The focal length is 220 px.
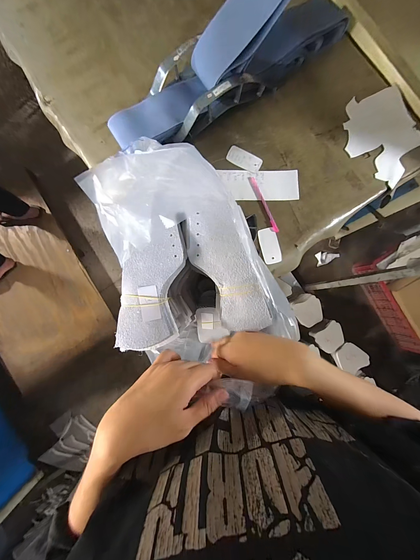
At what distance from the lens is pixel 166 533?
0.180 meters

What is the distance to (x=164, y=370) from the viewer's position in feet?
0.894

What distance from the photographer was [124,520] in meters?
0.207

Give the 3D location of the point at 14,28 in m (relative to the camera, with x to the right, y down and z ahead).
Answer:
(-0.592, -0.763, 0.680)

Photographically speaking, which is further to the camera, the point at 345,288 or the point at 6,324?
the point at 345,288

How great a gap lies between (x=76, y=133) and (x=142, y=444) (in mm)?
797

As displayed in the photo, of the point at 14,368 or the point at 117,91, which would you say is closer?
the point at 117,91

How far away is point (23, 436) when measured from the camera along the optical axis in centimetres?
117.1

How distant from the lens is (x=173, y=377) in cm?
25.7

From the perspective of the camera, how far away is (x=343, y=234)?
52.55 inches

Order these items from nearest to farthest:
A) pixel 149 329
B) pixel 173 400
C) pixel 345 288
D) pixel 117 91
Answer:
pixel 173 400 → pixel 149 329 → pixel 117 91 → pixel 345 288

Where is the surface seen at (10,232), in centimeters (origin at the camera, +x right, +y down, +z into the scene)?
(-113.0, -27.1, 126.9)

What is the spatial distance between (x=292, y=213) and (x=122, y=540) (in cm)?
70.9

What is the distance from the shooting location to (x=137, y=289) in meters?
0.323

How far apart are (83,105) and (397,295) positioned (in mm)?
1644

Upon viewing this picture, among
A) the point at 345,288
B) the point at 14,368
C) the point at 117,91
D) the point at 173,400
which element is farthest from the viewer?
the point at 345,288

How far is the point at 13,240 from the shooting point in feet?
4.191

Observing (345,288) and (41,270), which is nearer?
(41,270)

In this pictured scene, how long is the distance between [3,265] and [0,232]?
0.735ft

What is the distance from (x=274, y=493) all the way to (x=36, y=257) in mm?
1528

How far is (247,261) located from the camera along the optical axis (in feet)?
1.072

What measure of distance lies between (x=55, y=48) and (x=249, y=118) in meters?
0.629

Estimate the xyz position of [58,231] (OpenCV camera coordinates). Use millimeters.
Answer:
(-905, -287, 1333)
